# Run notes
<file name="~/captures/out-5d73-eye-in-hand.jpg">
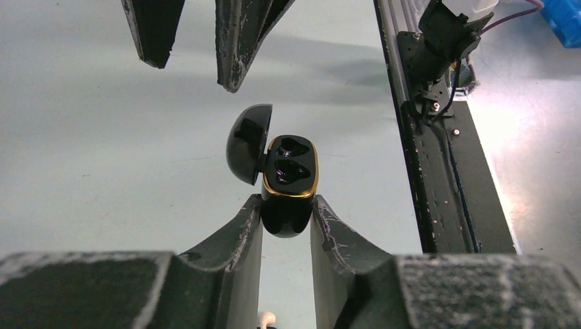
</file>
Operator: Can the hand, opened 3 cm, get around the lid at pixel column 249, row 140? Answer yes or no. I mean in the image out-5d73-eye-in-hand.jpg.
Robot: yes
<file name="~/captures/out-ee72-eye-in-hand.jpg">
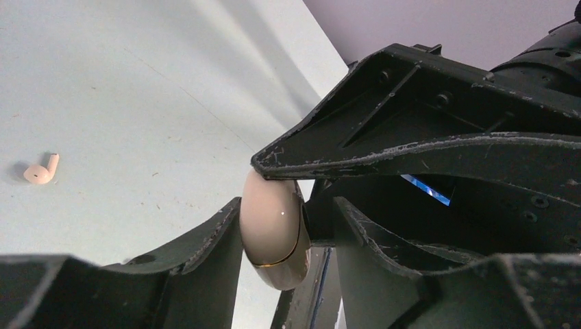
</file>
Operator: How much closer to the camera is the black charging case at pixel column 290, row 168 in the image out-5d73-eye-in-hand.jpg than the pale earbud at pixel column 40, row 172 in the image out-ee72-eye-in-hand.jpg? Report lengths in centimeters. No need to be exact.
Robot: 13
